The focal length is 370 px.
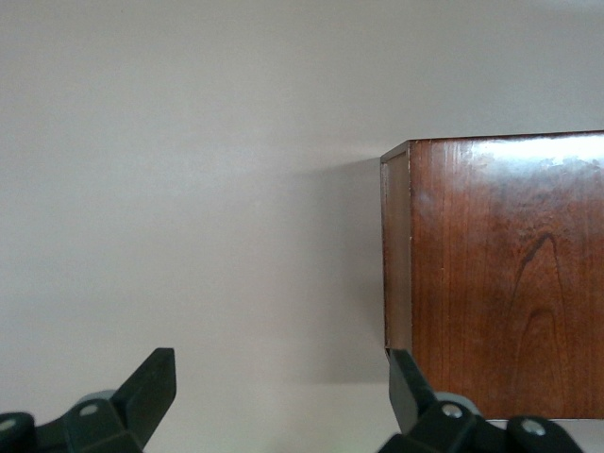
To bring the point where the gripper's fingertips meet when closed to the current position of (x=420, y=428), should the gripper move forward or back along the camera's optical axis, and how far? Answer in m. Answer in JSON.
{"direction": "back", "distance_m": 0.068}

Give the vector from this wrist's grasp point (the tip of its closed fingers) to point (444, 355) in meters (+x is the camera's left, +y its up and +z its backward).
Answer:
(-0.180, -0.089, -0.276)

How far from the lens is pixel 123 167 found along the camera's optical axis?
0.653 m

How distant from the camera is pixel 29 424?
0.097 metres

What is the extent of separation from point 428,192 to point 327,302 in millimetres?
310

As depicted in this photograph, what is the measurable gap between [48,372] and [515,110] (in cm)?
97.5

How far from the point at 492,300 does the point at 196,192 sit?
493mm

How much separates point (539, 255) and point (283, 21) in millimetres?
527

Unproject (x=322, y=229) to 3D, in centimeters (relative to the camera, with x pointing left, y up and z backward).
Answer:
(-3.0, 0.1, -64.5)

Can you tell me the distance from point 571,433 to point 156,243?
823 mm

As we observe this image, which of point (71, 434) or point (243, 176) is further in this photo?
point (243, 176)

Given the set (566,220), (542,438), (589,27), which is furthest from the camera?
(589,27)

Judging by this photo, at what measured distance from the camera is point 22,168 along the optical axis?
0.661m

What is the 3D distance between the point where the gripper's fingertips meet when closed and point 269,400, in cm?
58.1

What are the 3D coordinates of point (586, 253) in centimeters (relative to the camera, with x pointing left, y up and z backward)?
(-32.6, -2.6, -42.0)

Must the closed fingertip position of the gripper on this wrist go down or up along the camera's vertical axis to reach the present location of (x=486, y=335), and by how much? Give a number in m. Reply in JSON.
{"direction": "down", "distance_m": 0.063}

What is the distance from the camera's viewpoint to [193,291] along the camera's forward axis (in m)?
0.668

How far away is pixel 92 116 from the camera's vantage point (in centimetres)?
64.6

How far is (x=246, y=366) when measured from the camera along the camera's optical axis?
0.678 m

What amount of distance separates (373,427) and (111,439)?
27.27 inches

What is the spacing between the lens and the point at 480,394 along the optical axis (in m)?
0.443

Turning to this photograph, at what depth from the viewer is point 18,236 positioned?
2.213ft

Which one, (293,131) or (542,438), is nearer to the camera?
(542,438)

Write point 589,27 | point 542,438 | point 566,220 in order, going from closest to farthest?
point 542,438 → point 566,220 → point 589,27

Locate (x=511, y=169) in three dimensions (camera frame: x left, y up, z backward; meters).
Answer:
(-0.236, 0.070, -0.415)

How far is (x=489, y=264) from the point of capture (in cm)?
42.7

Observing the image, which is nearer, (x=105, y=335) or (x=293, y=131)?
(x=293, y=131)
